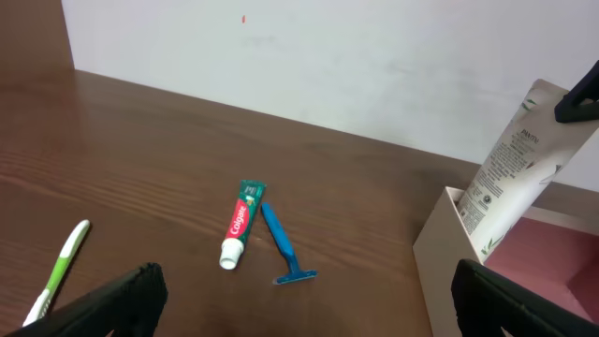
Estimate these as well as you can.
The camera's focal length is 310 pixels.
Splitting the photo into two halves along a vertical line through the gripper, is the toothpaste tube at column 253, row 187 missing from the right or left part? right
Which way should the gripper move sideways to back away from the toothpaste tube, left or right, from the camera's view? right
